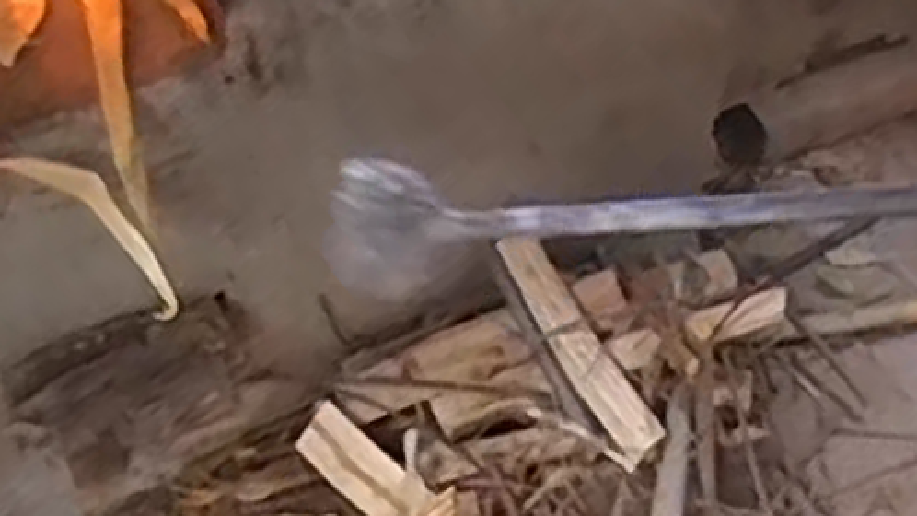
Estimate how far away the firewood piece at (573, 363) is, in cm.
85.3
